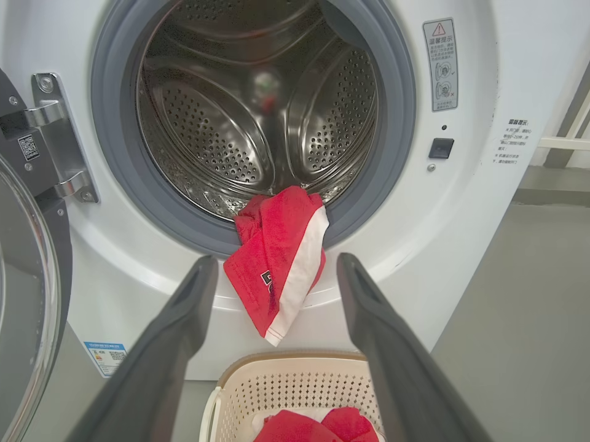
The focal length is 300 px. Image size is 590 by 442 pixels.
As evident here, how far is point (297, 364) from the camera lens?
0.478 m

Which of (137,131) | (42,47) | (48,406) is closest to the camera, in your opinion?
(42,47)

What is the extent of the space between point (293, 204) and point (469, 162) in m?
0.211

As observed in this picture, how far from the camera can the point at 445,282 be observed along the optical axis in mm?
418

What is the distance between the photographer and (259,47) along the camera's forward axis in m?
0.554

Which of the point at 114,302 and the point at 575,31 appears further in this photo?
the point at 114,302

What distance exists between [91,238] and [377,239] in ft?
1.218

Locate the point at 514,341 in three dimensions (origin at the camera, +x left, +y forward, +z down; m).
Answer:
(-0.512, 0.692, 0.282)

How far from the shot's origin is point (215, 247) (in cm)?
39.4

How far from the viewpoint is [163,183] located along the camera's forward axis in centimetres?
41.4

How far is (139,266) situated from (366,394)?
42.8 centimetres

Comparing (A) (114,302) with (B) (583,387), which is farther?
(B) (583,387)

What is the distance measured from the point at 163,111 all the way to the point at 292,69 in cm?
30.5

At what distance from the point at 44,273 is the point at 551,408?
83.3 centimetres

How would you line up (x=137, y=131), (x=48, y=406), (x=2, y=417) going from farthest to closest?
(x=48, y=406), (x=137, y=131), (x=2, y=417)

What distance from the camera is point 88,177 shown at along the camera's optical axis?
328 mm

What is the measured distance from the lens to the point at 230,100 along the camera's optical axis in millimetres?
620

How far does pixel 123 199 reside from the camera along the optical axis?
13.84 inches

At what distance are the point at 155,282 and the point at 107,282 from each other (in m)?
0.065

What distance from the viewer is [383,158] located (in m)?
0.339

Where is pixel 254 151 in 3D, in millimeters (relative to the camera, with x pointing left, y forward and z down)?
(94, 694, -160)

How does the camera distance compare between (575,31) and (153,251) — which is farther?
(153,251)

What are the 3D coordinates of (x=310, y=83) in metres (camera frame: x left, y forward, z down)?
(-0.030, 0.591, -0.267)
